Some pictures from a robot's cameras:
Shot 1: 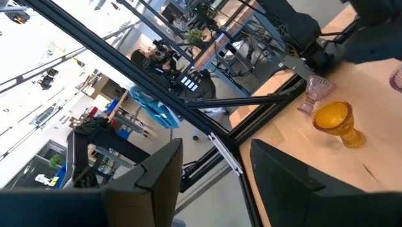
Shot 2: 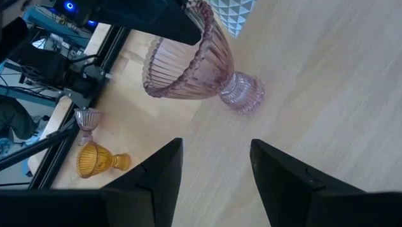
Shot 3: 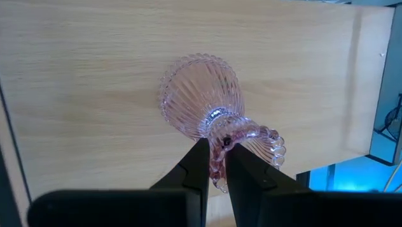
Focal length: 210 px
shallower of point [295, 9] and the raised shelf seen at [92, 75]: the raised shelf seen at [92, 75]
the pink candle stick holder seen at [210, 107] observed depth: 0.4 feet
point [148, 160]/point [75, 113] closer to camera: point [75, 113]
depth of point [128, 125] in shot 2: 1.6 feet
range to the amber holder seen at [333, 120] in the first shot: 1.2 feet
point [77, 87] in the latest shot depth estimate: 0.5 feet
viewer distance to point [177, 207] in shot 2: 0.7 feet
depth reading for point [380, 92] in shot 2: 0.5 feet
